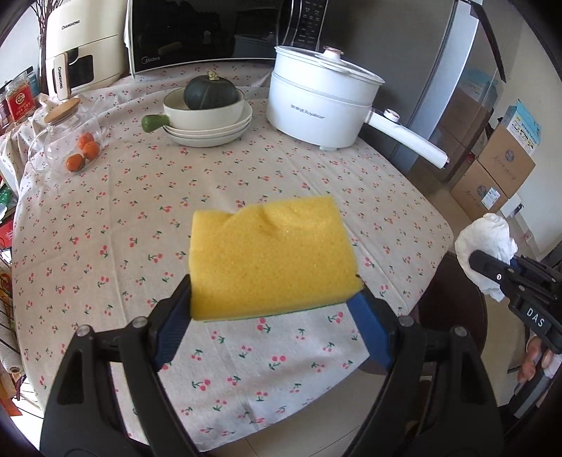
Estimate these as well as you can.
Of the two, the surface at 180,287 and the surface at 386,205, the one nearest the camera is the surface at 180,287.
Between the surface at 206,387 and the surface at 138,263, the one that comes first in depth is the surface at 206,387.
Depth comparison of the surface at 203,178 and the surface at 95,301: the farther is the surface at 203,178.
From the viewpoint of this photo, the surface at 261,334 is 7.7 inches away.
distance from the surface at 261,334 to the surface at 180,287 is roughly 5.3 inches
The distance from the surface at 138,263 to the surface at 95,301 is 3.0 inches.
The distance separating the surface at 203,178 and the surface at 386,205 is roughly 12.1 inches.
